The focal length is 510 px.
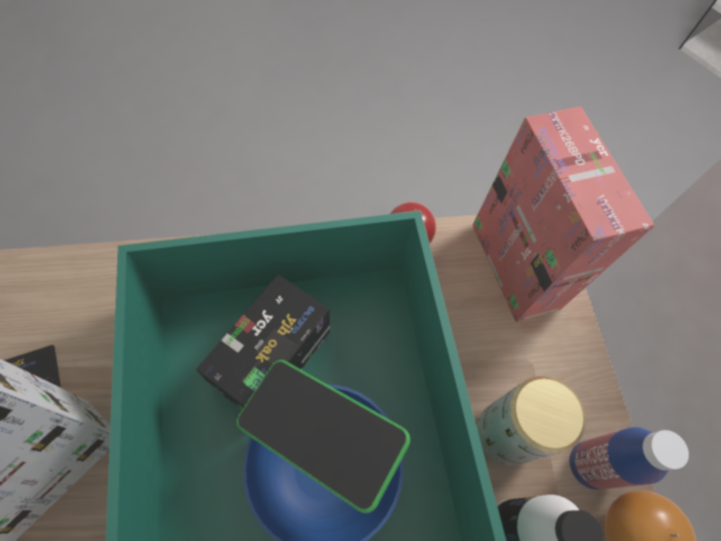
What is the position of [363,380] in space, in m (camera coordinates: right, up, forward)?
(0.003, -0.121, 0.561)

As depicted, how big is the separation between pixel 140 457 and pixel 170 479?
0.070m

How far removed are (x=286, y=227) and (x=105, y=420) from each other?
10.91 inches

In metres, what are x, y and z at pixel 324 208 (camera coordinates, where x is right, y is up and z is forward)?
(-0.104, 0.181, 1.489)

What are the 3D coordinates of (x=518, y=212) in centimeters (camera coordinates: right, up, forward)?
(16.7, 6.1, 53.6)

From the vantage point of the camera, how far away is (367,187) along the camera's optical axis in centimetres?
153.0

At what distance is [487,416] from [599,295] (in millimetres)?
529

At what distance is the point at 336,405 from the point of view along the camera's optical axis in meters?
0.440

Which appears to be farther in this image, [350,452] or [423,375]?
[423,375]

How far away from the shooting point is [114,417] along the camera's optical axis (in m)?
0.418

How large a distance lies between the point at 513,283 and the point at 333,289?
21.1cm

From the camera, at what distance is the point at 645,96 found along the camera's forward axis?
5.777 ft

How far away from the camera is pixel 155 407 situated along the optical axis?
1.682 ft

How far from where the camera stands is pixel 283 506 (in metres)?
0.488

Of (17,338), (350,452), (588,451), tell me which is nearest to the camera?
(350,452)

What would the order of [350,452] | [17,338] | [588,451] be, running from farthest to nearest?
[17,338], [588,451], [350,452]

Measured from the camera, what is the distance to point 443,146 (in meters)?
1.615

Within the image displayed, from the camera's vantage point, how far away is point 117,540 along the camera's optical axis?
38.1 cm

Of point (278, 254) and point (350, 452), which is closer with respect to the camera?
point (350, 452)

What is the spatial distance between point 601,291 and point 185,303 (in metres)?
0.722

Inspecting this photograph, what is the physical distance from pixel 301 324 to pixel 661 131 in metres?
1.677

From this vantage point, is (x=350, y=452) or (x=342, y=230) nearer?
(x=350, y=452)

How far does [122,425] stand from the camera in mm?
419
